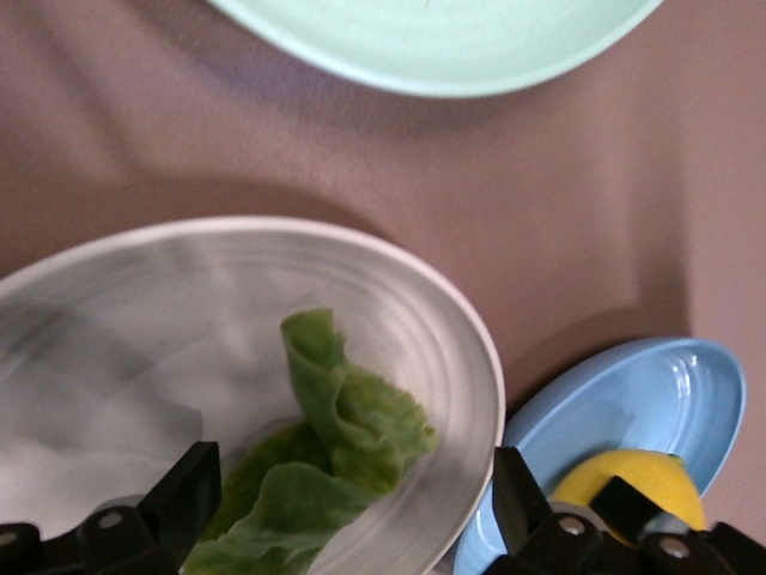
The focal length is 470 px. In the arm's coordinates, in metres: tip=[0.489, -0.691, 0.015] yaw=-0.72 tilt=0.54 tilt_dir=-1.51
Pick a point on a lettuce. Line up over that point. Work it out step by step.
Lettuce: at (312, 476)
Spot straight below the gripper: (357, 468)
Offset right in the image ≈ -0.017 m
Offset up in the image ≈ 0.007 m
Image right, in the arm's axes = (cos(yaw), sin(yaw)) = (cos(-0.72), sin(-0.72)) = (0.752, -0.659)
Image up, in the arm's axes = (-sin(yaw), cos(yaw)) = (0.659, 0.752)
Move = offset right · image right + offset up · image up = -0.017 · (0.752, -0.659) + 0.007 · (0.659, 0.752) = (-0.008, 0.016) m
New position = tip + move = (0.489, -0.691) + (-0.008, 0.016) = (0.481, -0.675) m
Length of the move = √((-0.008)² + 0.016²) = 0.018 m
Already lined up (within 0.02 m)? 0.018 < 0.02, so yes
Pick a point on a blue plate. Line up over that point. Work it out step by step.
Blue plate: at (661, 394)
Spot straight below the gripper: (357, 468)
Offset right in the image ≈ 0.191 m
Offset up in the image ≈ -0.045 m (measured in the arm's xy plane; from this camera angle, the point appears above the landing spot)
Image right, in the arm's axes = (cos(yaw), sin(yaw)) = (cos(-0.72), sin(-0.72)) = (0.752, -0.659)
Image up, in the arm's axes = (-sin(yaw), cos(yaw)) = (0.659, 0.752)
Move = offset right · image right + offset up · image up = 0.191 · (0.752, -0.659) + (-0.045) · (0.659, 0.752) = (0.114, -0.160) m
New position = tip + move = (0.489, -0.691) + (0.114, -0.160) = (0.603, -0.851) m
Length of the move = √(0.114² + (-0.160)²) = 0.196 m
Already lined up (within 0.02 m)? 0.196 ≥ 0.02, so no
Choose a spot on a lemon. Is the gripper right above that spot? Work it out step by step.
Lemon: at (658, 473)
Spot straight below the gripper: (357, 468)
Offset right in the image ≈ 0.150 m
Offset up in the image ≈ -0.056 m
Image right, in the arm's axes = (cos(yaw), sin(yaw)) = (cos(-0.72), sin(-0.72)) = (0.752, -0.659)
Image up, in the arm's axes = (-sin(yaw), cos(yaw)) = (0.659, 0.752)
Move = offset right · image right + offset up · image up = 0.150 · (0.752, -0.659) + (-0.056) · (0.659, 0.752) = (0.076, -0.141) m
New position = tip + move = (0.489, -0.691) + (0.076, -0.141) = (0.565, -0.832) m
Length of the move = √(0.076² + (-0.141)²) = 0.160 m
Lined up (within 0.02 m)? 0.160 ≥ 0.02, so no
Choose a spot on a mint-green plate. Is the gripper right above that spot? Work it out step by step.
Mint-green plate: at (445, 48)
Spot straight below the gripper: (357, 468)
Offset right in the image ≈ 0.037 m
Offset up in the image ≈ 0.132 m
Image right, in the arm's axes = (cos(yaw), sin(yaw)) = (cos(-0.72), sin(-0.72)) = (0.752, -0.659)
Image up, in the arm's axes = (-sin(yaw), cos(yaw)) = (0.659, 0.752)
Move = offset right · image right + offset up · image up = 0.037 · (0.752, -0.659) + 0.132 · (0.659, 0.752) = (0.115, 0.075) m
New position = tip + move = (0.489, -0.691) + (0.115, 0.075) = (0.604, -0.616) m
Length of the move = √(0.115² + 0.075²) = 0.137 m
Lined up (within 0.02 m)? 0.137 ≥ 0.02, so no
